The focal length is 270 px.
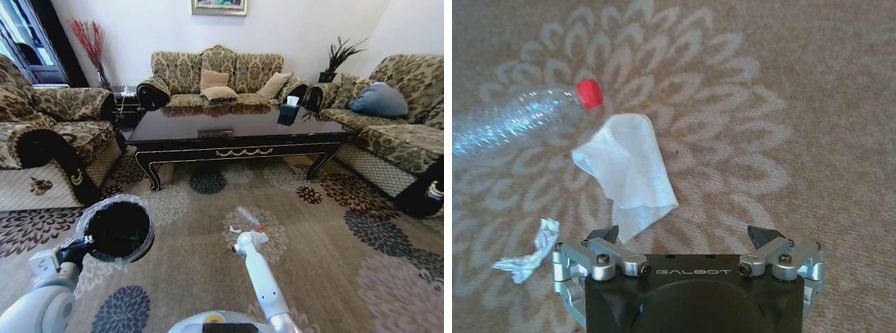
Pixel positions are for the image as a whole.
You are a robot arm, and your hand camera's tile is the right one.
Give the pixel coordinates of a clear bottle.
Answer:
(518,118)

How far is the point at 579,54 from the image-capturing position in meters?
0.384

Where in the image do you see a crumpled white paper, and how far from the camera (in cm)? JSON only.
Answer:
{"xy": [629, 167], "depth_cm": 29.9}

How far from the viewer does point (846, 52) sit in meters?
0.297

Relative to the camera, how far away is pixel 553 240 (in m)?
0.287

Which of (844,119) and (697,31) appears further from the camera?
(697,31)

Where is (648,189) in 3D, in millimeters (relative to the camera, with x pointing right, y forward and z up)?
(-23, 290, -23)

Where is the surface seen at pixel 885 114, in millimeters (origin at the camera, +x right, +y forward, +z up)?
(214, 268, 53)

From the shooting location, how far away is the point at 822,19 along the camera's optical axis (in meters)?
0.315

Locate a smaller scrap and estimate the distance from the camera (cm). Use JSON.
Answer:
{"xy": [527, 265], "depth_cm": 29.1}

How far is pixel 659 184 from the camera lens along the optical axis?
0.290 metres

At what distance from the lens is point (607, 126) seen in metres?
0.281

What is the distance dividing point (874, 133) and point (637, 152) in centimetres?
24.1

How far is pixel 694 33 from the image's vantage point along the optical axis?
350 millimetres

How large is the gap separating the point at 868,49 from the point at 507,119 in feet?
1.492

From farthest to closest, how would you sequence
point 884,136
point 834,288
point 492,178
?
point 492,178 → point 884,136 → point 834,288

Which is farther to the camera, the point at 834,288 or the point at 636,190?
the point at 636,190

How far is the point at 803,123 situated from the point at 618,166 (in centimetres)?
20.2

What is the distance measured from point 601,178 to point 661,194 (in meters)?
0.065

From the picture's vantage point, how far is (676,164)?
0.300 meters
